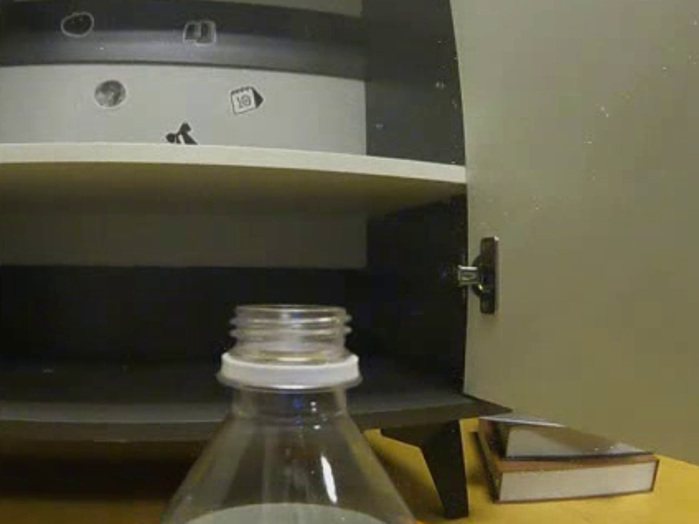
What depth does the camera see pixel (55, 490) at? Estimated at 39.5 cm.
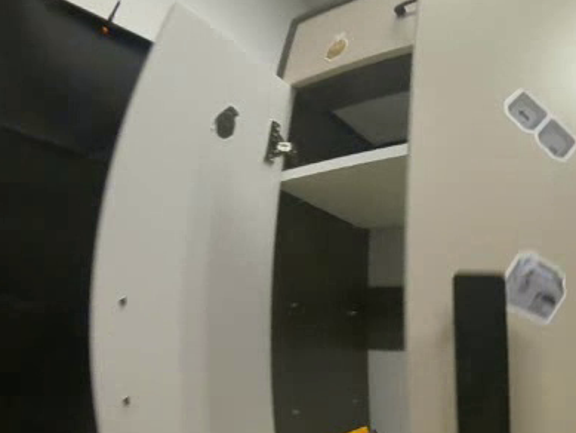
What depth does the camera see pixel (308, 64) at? Estimated at 71.2 cm.
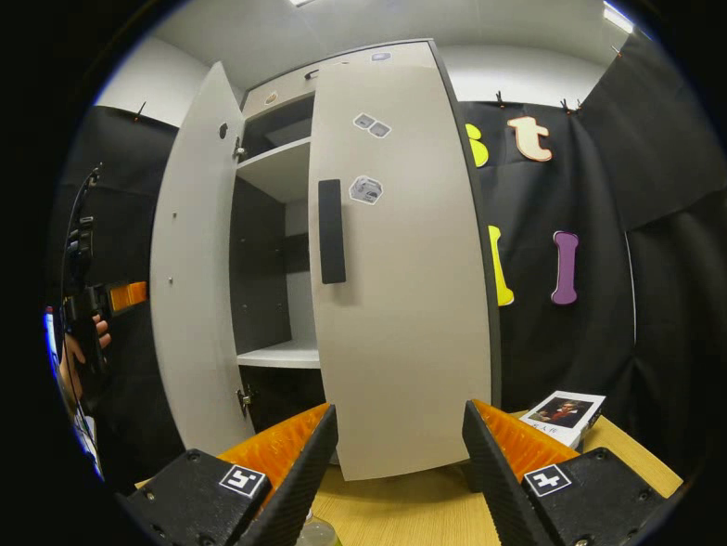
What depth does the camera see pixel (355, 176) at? Estimated at 33.8 cm.
